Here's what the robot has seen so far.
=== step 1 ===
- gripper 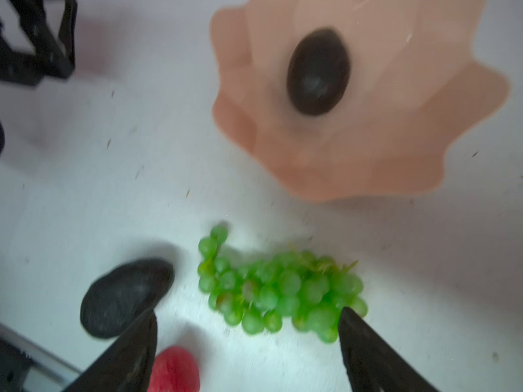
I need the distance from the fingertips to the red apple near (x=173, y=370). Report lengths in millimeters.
About 164 millimetres.
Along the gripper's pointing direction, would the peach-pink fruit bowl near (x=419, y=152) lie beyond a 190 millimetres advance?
No.
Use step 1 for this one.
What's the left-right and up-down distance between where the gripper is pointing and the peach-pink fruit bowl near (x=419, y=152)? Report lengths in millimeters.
Right 157 millimetres, then up 29 millimetres.
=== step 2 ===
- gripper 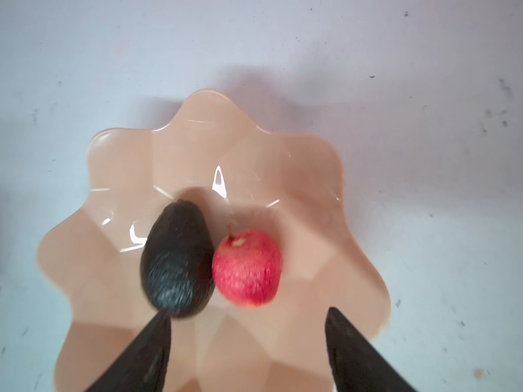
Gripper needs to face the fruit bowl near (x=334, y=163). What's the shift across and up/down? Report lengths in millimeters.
Right 57 millimetres, then up 40 millimetres.
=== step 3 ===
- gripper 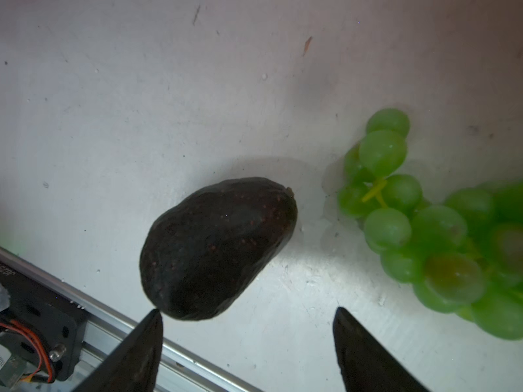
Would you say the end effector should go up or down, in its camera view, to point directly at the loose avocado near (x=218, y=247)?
Up.
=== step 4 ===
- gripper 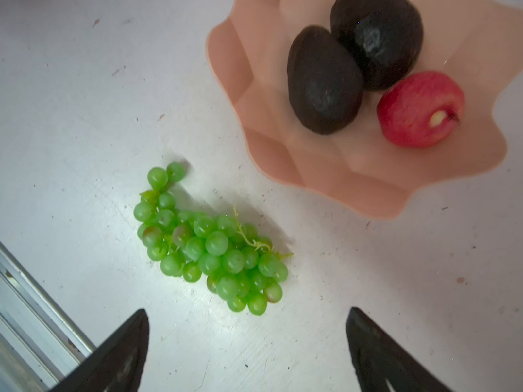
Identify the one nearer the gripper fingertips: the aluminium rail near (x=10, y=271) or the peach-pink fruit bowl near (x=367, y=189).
The peach-pink fruit bowl.
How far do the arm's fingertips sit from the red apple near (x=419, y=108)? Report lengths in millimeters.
About 185 millimetres.
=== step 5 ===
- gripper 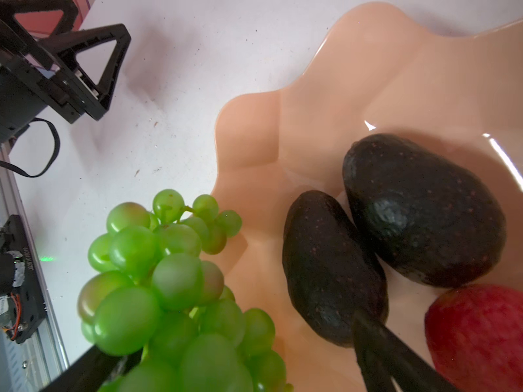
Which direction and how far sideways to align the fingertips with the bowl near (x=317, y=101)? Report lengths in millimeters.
Right 50 millimetres.
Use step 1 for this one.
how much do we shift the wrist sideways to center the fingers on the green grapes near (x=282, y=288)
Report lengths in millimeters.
Right 28 millimetres.
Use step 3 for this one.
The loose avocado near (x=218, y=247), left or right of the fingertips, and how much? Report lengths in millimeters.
Left 13 millimetres.
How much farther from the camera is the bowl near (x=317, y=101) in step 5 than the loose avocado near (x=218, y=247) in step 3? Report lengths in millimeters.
58 millimetres.
